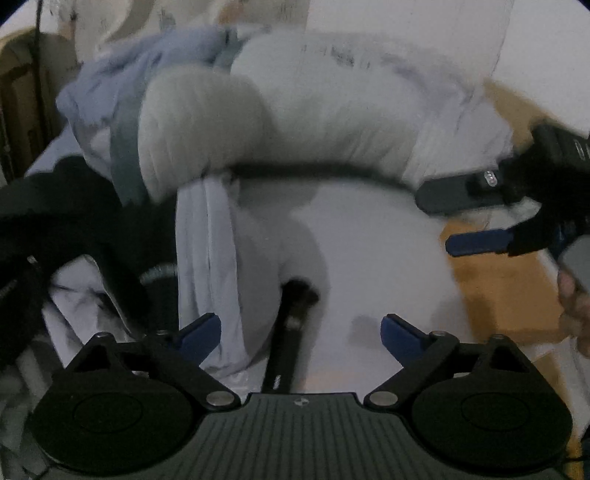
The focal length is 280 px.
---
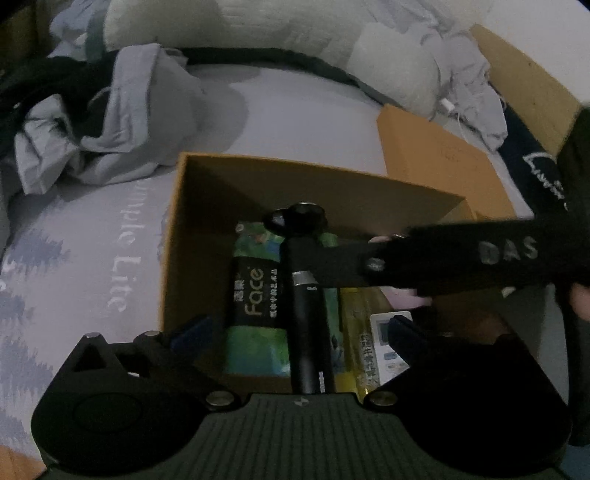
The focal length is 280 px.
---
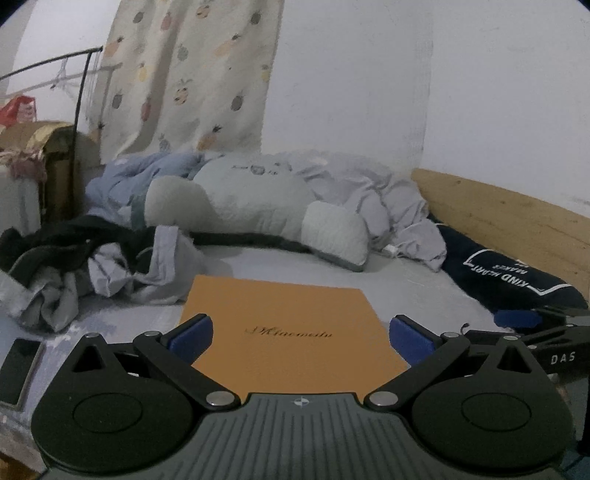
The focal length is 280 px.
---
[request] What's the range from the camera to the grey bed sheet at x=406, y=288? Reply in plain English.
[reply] Its depth is about 82.4 centimetres.
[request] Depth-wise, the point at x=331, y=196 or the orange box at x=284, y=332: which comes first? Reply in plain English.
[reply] The orange box at x=284, y=332 is nearer.
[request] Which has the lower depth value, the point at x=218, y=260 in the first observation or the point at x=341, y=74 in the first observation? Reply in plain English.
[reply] The point at x=218, y=260 in the first observation sits closer.
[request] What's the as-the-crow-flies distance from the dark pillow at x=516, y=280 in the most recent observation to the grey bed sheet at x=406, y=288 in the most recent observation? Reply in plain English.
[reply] They're about 38.1 centimetres apart.
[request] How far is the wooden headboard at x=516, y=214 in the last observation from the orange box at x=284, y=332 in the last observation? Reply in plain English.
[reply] I get 118.0 centimetres.
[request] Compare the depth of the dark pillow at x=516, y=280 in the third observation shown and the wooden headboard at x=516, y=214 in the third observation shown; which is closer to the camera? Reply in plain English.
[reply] the dark pillow
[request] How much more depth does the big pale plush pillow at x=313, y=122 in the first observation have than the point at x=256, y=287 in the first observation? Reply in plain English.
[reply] I'd say 17.3 centimetres.
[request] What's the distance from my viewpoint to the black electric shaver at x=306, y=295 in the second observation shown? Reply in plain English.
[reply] I'd estimate 19.8 centimetres.
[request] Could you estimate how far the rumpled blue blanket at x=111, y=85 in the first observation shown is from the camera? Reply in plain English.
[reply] That's 50.6 centimetres.
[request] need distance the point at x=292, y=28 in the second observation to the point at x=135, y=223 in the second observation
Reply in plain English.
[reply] It's about 48.7 centimetres.
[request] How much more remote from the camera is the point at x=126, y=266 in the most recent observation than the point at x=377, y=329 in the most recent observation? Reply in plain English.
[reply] Something like 11.2 centimetres.
